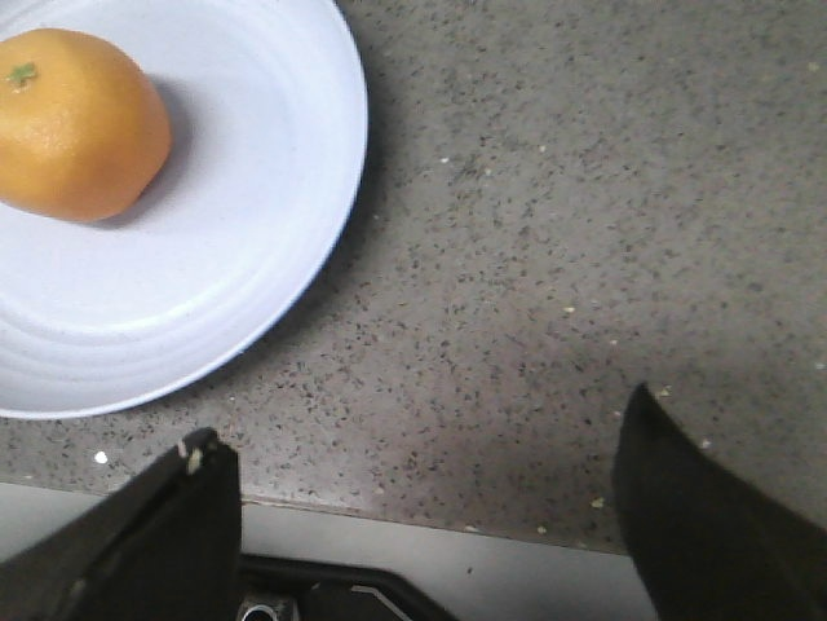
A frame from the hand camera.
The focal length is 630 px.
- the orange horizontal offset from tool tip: 11.8 cm to the left.
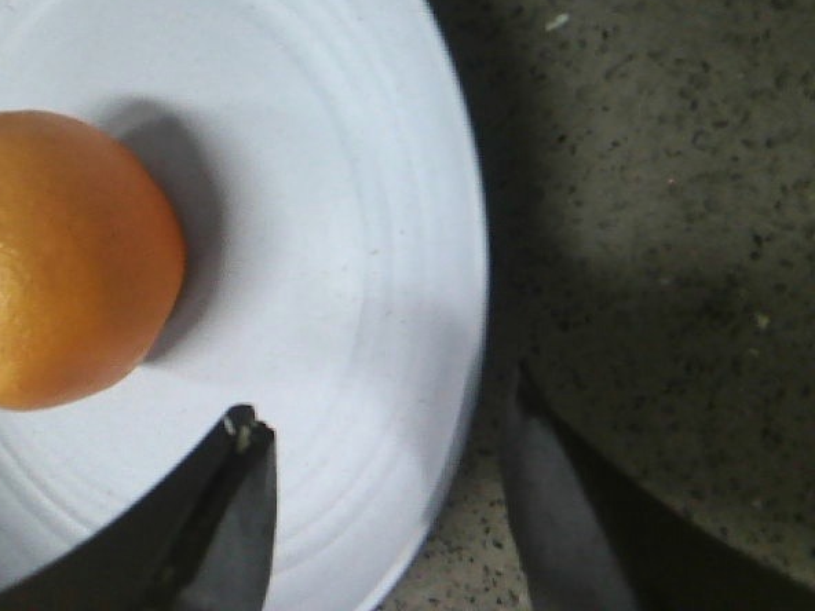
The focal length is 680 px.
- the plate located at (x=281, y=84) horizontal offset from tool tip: 2.6 cm to the left.
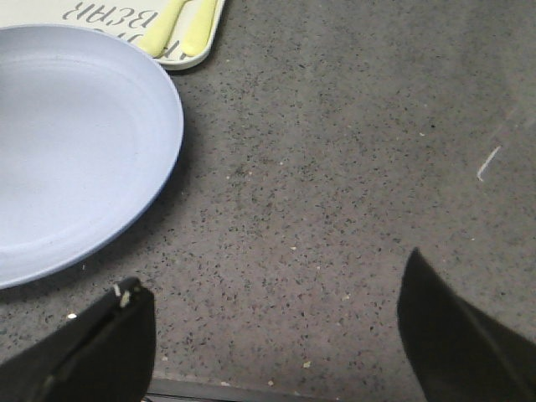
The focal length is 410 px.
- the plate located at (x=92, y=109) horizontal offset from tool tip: 14.1 cm to the left.
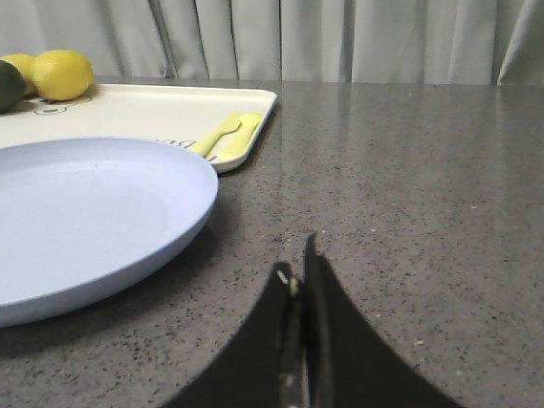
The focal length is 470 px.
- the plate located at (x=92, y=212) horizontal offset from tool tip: 14.9 cm to the left.
